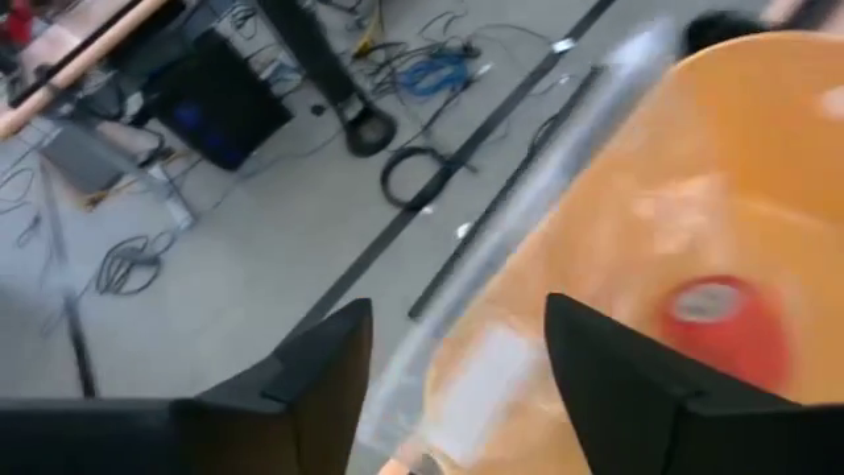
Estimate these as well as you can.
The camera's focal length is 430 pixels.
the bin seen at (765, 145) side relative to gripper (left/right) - Right
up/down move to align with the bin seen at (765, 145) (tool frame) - Up 0.02 m
